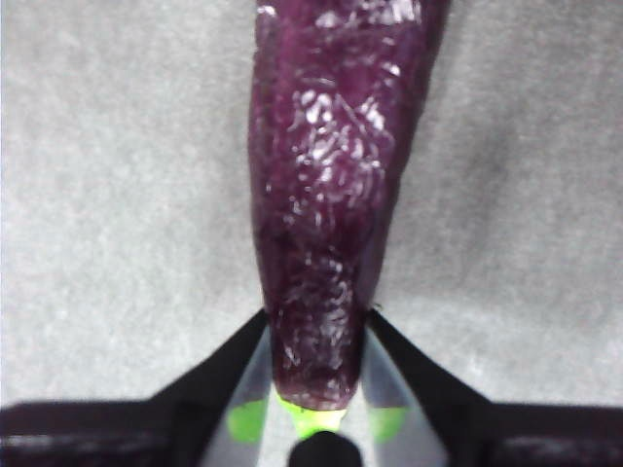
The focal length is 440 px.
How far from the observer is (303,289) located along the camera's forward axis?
10.4cm

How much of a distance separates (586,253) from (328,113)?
88mm

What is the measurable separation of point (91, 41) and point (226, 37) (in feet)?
0.139

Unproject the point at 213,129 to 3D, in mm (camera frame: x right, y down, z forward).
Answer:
(-32, -31, 133)

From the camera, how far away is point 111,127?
13.8 cm

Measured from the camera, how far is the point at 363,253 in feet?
0.335

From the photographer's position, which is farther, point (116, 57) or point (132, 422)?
point (116, 57)

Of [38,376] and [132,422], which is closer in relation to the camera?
[132,422]

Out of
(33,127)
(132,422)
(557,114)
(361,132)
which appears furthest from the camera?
(33,127)

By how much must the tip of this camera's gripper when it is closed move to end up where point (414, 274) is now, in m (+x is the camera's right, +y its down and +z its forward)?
(0.029, -0.013, 0.000)

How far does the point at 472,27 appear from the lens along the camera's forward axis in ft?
0.387

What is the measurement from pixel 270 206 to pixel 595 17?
0.097 m

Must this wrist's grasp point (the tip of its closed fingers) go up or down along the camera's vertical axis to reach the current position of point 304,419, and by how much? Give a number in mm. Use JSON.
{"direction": "down", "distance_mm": 26}

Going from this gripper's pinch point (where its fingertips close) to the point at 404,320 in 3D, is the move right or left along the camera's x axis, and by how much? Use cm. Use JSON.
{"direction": "right", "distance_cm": 2.7}

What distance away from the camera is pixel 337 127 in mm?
91

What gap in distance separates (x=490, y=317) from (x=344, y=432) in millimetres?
62

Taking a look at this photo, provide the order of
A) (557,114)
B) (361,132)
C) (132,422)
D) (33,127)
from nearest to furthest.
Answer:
(132,422) → (361,132) → (557,114) → (33,127)

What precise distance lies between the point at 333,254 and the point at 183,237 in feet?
0.207

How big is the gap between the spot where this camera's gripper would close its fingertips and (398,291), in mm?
26

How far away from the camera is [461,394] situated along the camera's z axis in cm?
8.4

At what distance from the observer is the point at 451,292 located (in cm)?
13.3

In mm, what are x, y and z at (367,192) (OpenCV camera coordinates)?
(10, -9, 96)

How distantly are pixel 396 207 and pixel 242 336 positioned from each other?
5.8 cm

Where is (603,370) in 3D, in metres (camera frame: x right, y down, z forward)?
(0.085, 0.041, 0.132)

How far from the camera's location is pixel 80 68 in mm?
136

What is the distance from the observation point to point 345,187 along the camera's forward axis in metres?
0.095

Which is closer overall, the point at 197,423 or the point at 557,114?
the point at 197,423
